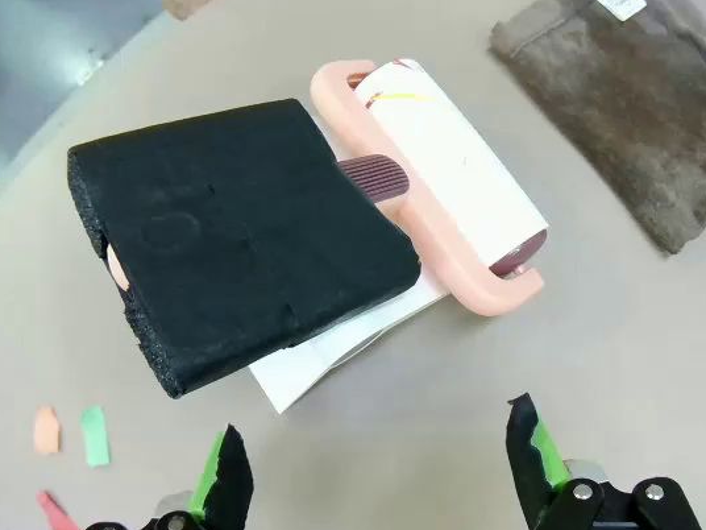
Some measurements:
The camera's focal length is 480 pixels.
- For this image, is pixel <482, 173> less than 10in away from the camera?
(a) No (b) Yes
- b
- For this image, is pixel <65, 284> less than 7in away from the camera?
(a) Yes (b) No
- b
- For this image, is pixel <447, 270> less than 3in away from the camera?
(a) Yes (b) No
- b
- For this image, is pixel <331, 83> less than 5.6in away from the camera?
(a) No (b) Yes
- a
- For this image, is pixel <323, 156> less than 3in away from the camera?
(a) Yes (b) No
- b
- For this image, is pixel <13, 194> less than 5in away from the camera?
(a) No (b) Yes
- a
